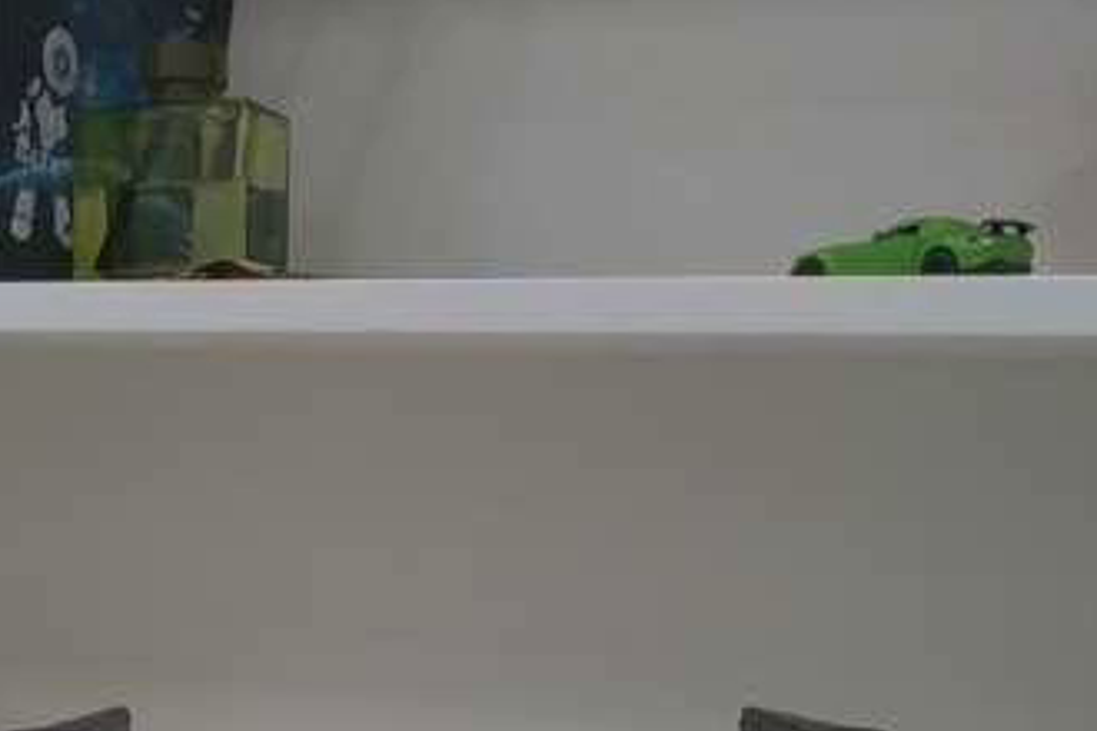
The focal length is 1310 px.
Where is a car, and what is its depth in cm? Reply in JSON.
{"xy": [915, 247], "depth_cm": 43.7}
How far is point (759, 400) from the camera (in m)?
0.629
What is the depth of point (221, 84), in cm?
59.3
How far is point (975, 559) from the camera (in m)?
0.606
